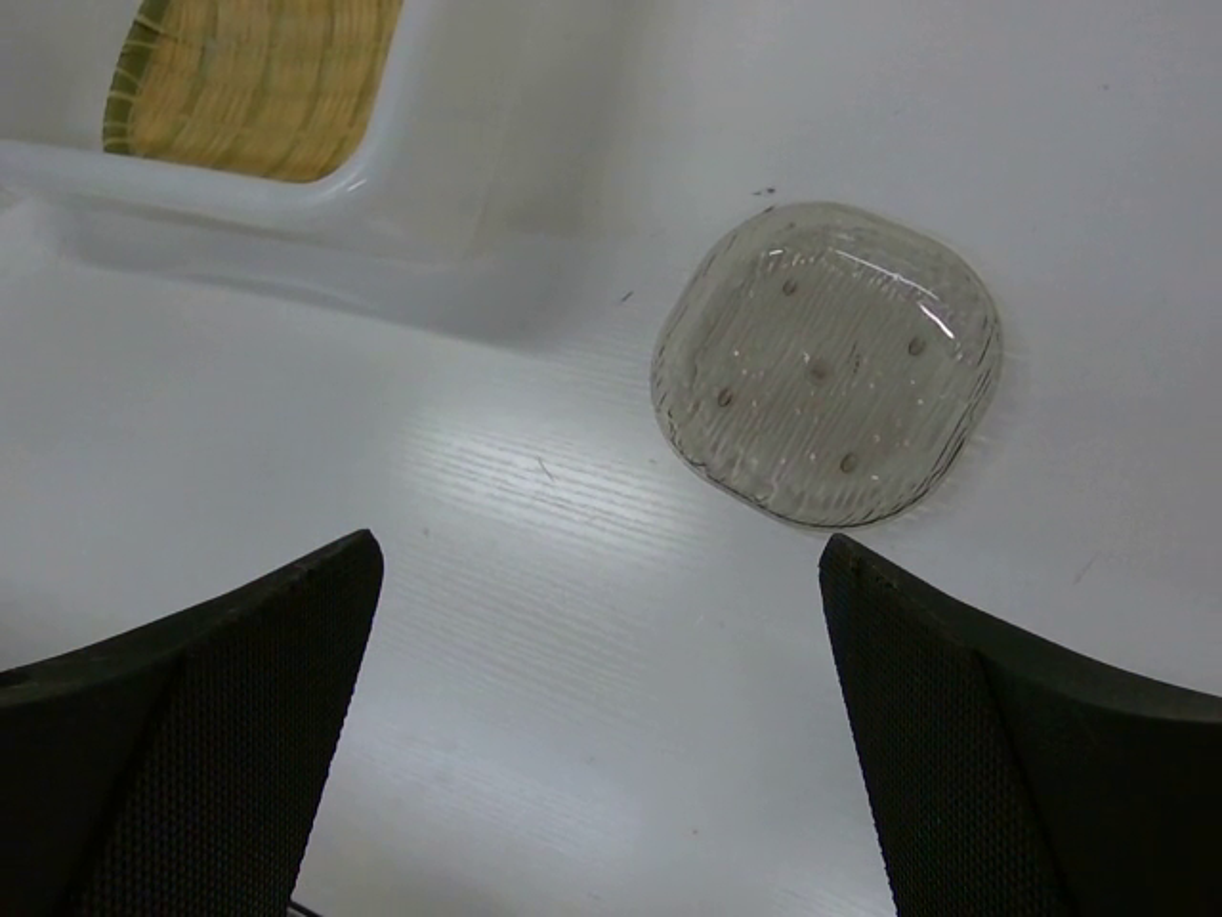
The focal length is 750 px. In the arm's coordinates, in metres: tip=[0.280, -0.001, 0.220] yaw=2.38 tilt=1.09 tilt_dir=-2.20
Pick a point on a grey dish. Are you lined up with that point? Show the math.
Grey dish: at (827, 362)
Where the gripper would land if lowered straight down: (729, 584)
Error right in the picture ≈ 0.048 m
Error up in the picture ≈ 0.101 m
Picture right, in the arm's axes = (cos(yaw), sin(yaw)) = (cos(2.38), sin(2.38)) = (-0.724, 0.690)
Picture up, in the arm's axes = (-sin(yaw), cos(yaw)) = (-0.690, -0.724)
Move = error right × picture right + error up × picture up = 0.048 × (-0.724, 0.690) + 0.101 × (-0.690, -0.724) = (-0.104, -0.040) m
Target = tip + move = (0.280, -0.001) + (-0.104, -0.040) = (0.176, -0.041) m
Distance to move = √((-0.104)² + (-0.040)²) = 0.111 m
Lined up (within 0.02 m)? 0.111 ≥ 0.02, so no
